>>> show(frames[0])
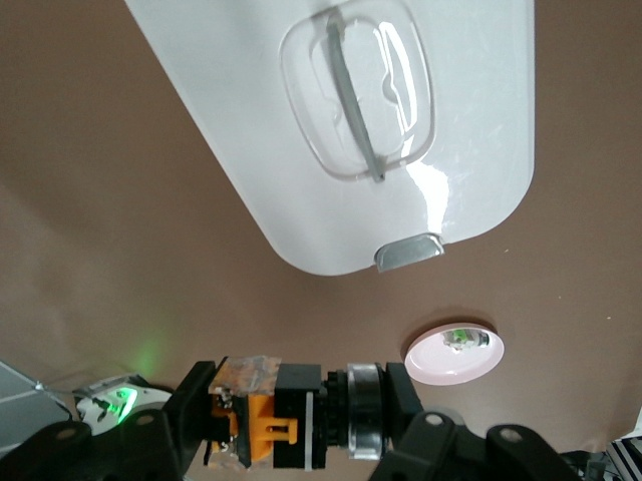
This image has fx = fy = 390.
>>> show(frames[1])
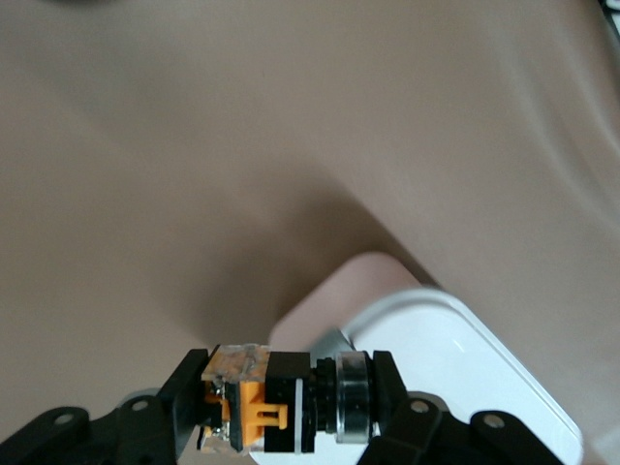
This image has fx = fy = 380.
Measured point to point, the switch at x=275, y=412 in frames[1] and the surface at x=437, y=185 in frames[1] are 346 millimeters apart.
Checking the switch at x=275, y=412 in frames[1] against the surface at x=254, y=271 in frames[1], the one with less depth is the switch at x=275, y=412 in frames[1].
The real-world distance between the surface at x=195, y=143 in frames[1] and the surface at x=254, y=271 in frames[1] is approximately 154 millimeters.
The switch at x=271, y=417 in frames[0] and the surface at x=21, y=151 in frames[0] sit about 487 millimeters from each other.
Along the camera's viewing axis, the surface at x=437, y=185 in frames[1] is 422 millimeters out.
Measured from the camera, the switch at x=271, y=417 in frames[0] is 135 millimeters away.
